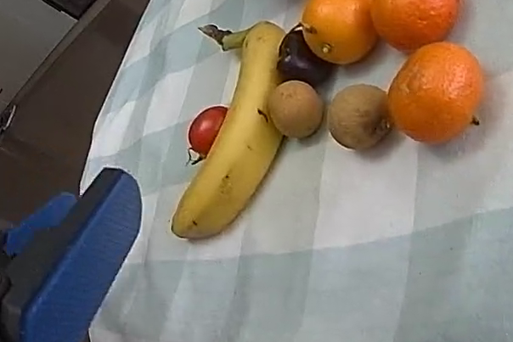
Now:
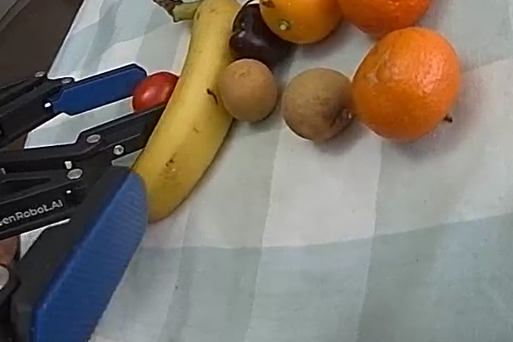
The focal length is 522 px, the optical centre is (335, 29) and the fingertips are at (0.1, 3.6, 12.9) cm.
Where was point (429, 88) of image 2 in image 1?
[454, 94]
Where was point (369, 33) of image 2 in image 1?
[401, 50]
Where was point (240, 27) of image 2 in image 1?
[286, 52]
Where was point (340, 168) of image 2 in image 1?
[381, 173]
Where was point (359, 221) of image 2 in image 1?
[399, 219]
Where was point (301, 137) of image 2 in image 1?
[345, 147]
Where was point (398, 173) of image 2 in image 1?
[432, 173]
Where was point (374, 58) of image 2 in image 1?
[406, 71]
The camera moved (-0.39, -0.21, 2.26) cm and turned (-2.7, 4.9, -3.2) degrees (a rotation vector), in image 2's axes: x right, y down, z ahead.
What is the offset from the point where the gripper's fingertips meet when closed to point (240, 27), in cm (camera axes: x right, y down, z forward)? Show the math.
Match in image 1: (286, 52)
Lens distortion: small
Corrected for the turn = (286, 52) rotated by (2.7, -4.9, 3.2) degrees = (240, 23)
Parallax in y = 23 - 27 = -4 px, too small to triangulate
Estimated depth ≈ 24.2 cm
Right of the camera = (x - centre x) × depth / focal length = (240 - 335) × 24.2 / 522 = -4.4 cm
Down from the camera = (y - centre y) × depth / focal length = (27 - 29) × 24.2 / 522 = -0.1 cm
From the fingertips = (right, down, depth) - fingertips = (-4.4, -0.1, 24.2) - (0.1, 3.6, 12.9) = (-4.5, -3.7, 11.3) cm
Is that point where the fingertips would close? no
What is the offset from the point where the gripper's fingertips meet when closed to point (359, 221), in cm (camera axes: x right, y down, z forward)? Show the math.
Match in image 1: (399, 219)
Lens distortion: significant, but it mostly cancels in the depth
Corrected for the turn = (399, 219) rotated by (2.7, -4.9, 3.2) degrees = (344, 193)
Parallax in y = 193 - 221 = -28 px
Pixels from centre = 193 - 29 = 164 px
Depth = (focal length × move down - pixels from centre × move ahead) / parallax = (522 × (-0.21) - 164 × 2.26) / (-28) = (-109.62 - 370.64) / (-28) = -480.26 / (-28) = 17.2 cm
Right of the camera ≈ 0.8 cm
Down from the camera ≈ 6.7 cm
From the fingertips = (right, down, depth) - fingertips = (0.8, 6.7, 17.2) - (0.1, 3.6, 12.9) = (0.7, 3.1, 4.3) cm
Is that point where the fingertips would close? no
